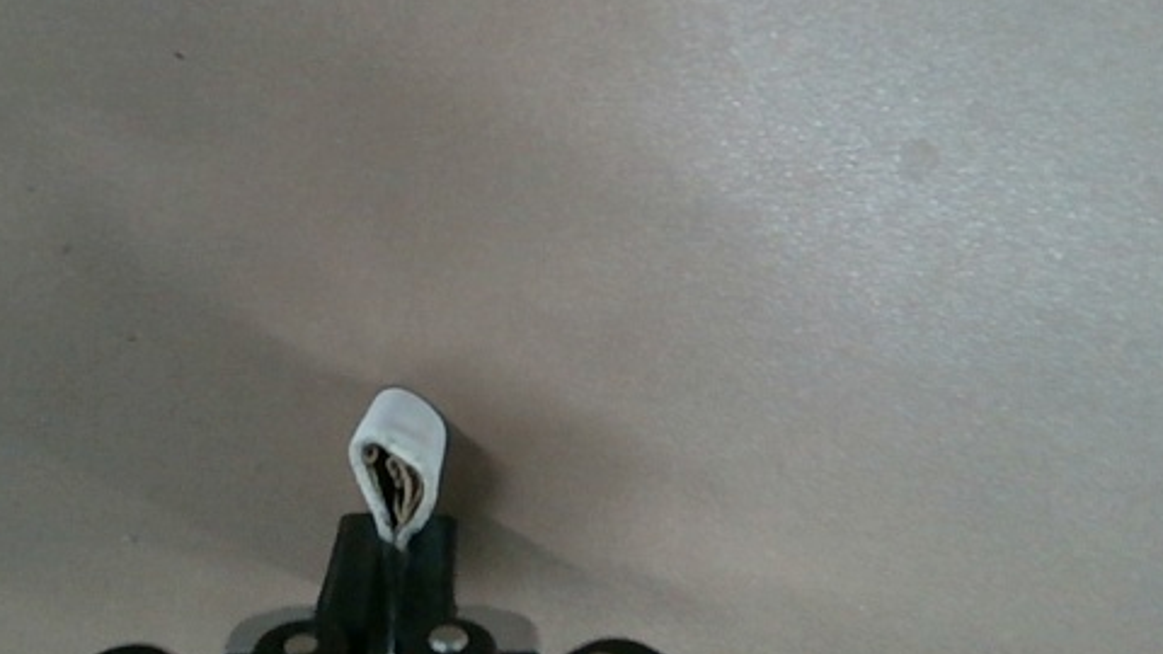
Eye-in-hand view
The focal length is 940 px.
<question>From this photo, how wide is the small white-wrapped scrap?</question>
<answer>About 0.6 inches</answer>
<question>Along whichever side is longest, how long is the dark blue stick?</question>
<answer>This photo doesn't show any dark blue stick.</answer>
